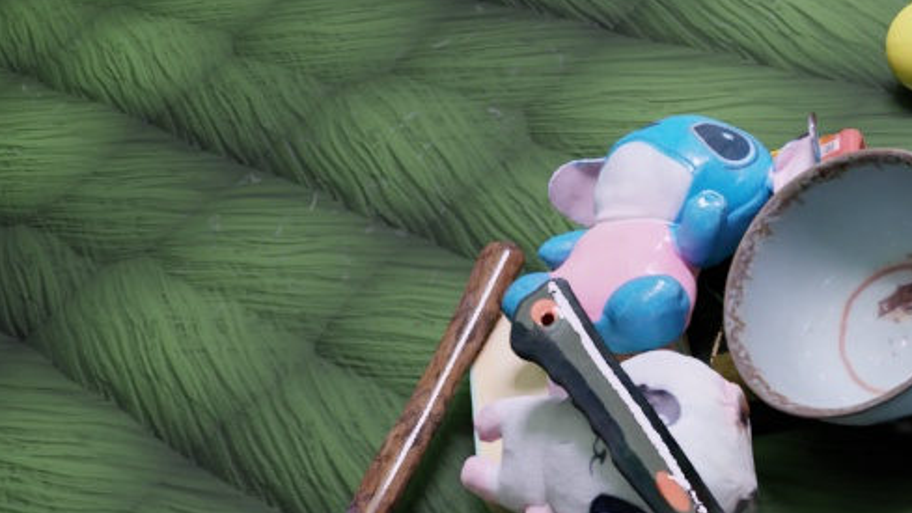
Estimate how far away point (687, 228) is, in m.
1.01
